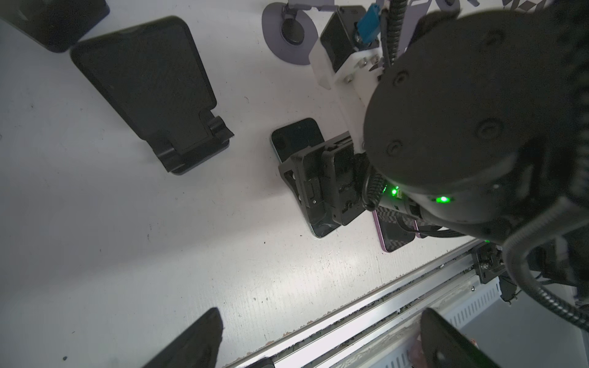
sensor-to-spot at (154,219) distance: 21.2 centimeters
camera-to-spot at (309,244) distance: 27.9 centimeters
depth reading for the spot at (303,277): 27.2 centimeters
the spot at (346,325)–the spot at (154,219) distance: 26.4 centimeters
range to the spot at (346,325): 28.8 centimeters
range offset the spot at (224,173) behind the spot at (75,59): 12.2 centimeters
